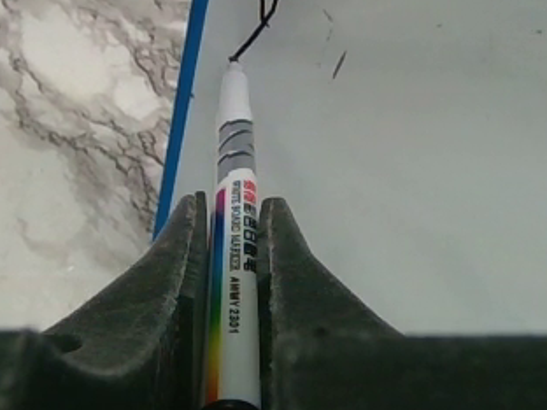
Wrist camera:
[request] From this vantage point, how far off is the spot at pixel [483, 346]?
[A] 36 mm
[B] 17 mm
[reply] [A] 36 mm
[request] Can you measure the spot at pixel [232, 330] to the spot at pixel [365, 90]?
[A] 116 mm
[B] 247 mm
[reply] [A] 116 mm
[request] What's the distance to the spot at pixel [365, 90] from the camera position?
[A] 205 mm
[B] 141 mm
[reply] [A] 205 mm
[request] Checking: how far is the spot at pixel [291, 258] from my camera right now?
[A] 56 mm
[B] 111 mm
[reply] [B] 111 mm
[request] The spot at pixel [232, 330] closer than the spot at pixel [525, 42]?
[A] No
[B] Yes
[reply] [B] Yes
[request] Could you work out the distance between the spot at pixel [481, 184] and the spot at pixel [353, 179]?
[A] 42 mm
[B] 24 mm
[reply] [A] 42 mm
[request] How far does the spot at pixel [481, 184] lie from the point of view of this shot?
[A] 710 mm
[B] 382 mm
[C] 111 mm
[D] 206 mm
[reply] [D] 206 mm
